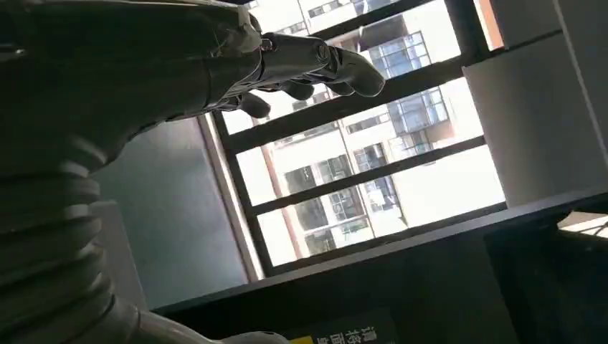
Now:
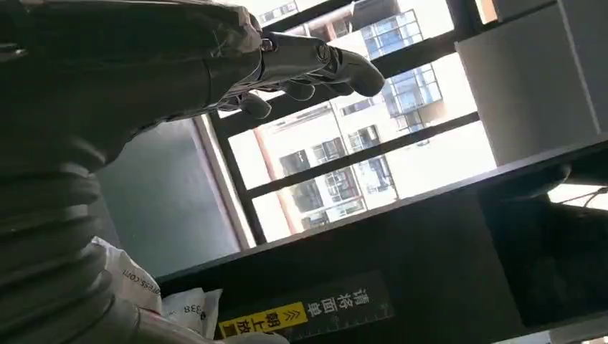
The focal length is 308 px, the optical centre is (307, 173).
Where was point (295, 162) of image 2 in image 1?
[301, 178]
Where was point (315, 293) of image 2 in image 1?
[324, 328]
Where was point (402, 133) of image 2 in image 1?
[408, 153]
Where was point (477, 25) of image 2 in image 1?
[483, 51]
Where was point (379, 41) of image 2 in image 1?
[387, 61]
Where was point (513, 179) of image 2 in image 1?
[520, 224]
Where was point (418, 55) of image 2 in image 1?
[426, 79]
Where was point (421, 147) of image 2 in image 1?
[427, 167]
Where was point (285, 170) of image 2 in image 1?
[291, 186]
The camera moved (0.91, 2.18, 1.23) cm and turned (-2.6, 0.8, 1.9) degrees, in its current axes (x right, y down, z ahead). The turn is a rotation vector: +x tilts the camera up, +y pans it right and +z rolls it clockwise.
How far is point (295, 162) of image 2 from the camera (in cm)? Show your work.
Match in image 1: (301, 178)
Lens distortion: small
With the camera's turn undone = (301, 178) rotated by (2.6, -0.8, -1.9) degrees = (297, 164)
Disparity in x = 297 - 295 = 2 px, too small to triangulate
Depth ≈ 244.9 cm
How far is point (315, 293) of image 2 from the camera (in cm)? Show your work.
Match in image 1: (324, 328)
Lens distortion: small
With the camera's turn undone = (324, 328) rotated by (2.6, -0.8, -1.9) degrees = (324, 310)
Disparity in y = 310 - 293 = 17 px
Pixels from centre = 310 - 173 = 137 px
Depth = (focal length · move down - pixels from centre · move ahead) / disparity = (308 · 2.18 - 137 · 1.23) / 17 = (671.44 - 168.51) / 17 = 502.93 / 17 = 29.6 cm
